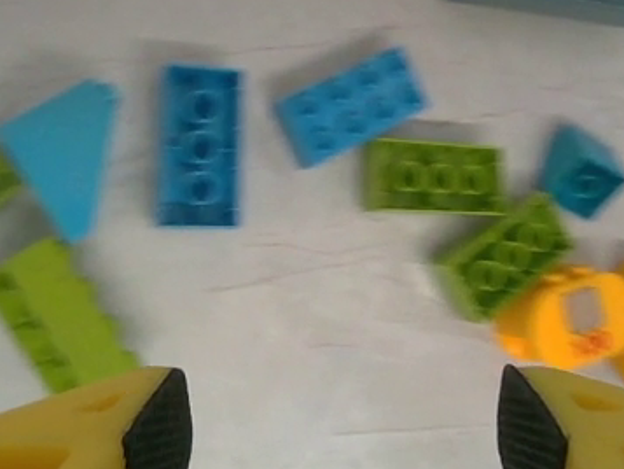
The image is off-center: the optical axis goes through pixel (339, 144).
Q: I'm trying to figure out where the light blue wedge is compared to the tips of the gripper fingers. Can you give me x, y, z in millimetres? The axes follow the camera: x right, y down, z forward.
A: (-98, -33, 147)
